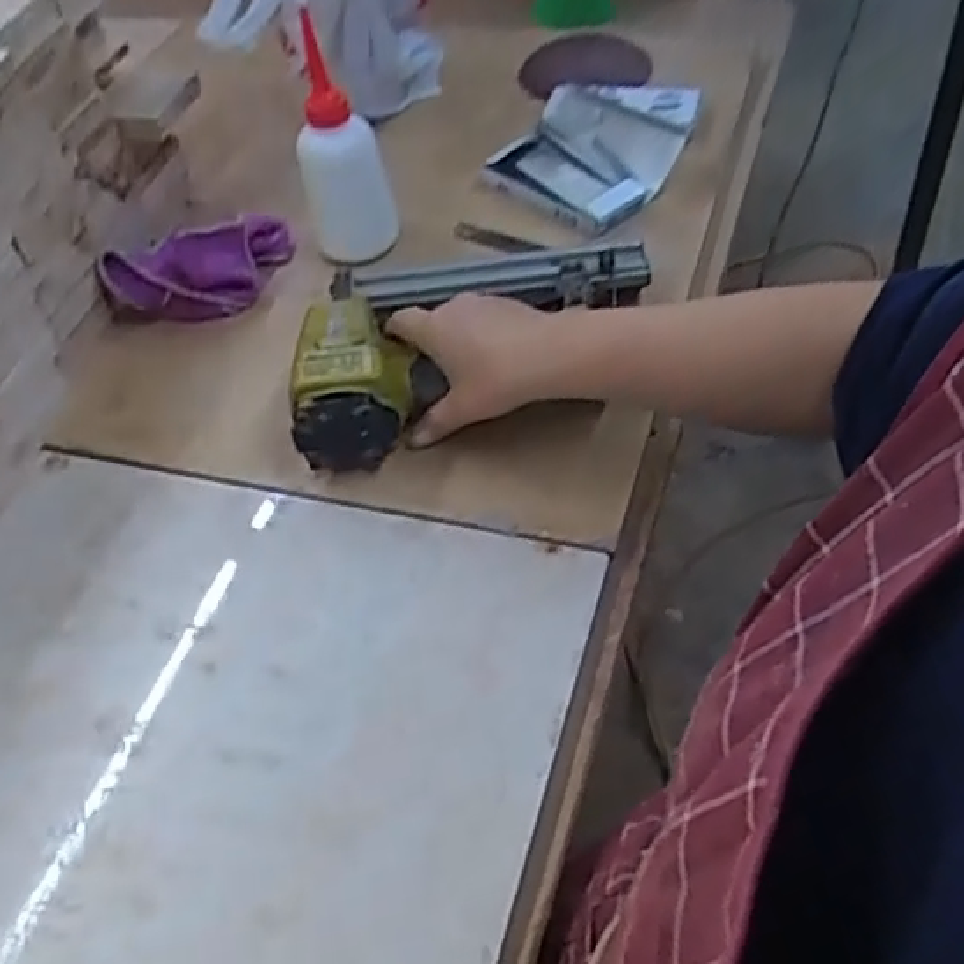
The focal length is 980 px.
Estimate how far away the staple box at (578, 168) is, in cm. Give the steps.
Opposite edges: (485, 161), (676, 161)
True span ≈ 15.3 cm
Apparent span = 676 − 485 = 191 px
Depth = focal length × true span ÷ apparent span = 980 × 15.3 ÷ 191 = 78.5 cm
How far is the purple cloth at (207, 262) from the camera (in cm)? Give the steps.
Opposite edges: (104, 297), (294, 250)
True span ≈ 14.3 cm
Apparent span = √((294 − 104)² + (297 − 250)²) = 196 px
Depth = focal length × true span ÷ apparent span = 980 × 14.3 ÷ 196 = 71.5 cm
